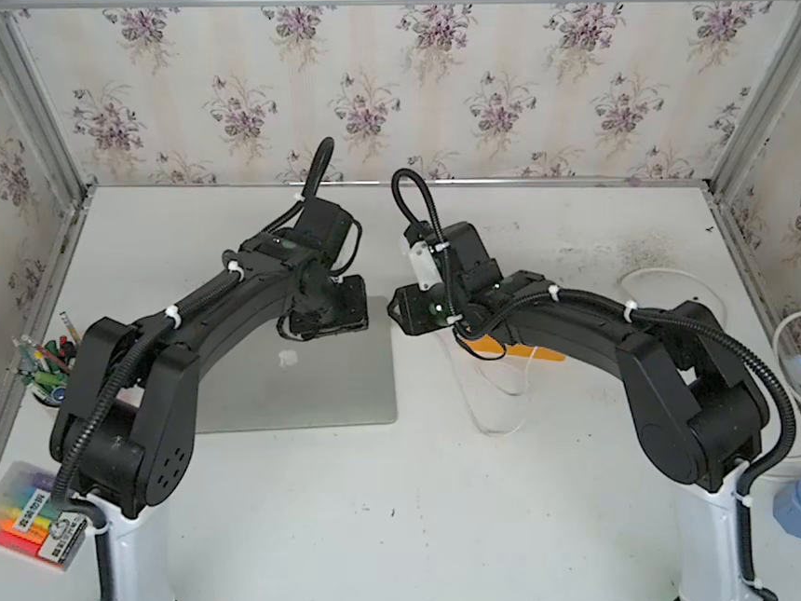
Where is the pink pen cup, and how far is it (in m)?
(44, 366), 0.854 m
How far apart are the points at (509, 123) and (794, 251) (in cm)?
49.6
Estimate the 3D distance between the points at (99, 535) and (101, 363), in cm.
14.2
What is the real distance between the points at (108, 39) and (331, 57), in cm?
33.7
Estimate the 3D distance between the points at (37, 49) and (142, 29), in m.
0.17
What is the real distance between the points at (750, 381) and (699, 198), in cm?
73.2
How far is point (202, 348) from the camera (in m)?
0.55
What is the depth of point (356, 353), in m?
0.99
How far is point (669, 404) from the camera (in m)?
0.54
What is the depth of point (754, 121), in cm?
113.0
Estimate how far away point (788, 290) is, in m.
1.09
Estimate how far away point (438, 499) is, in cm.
86.8
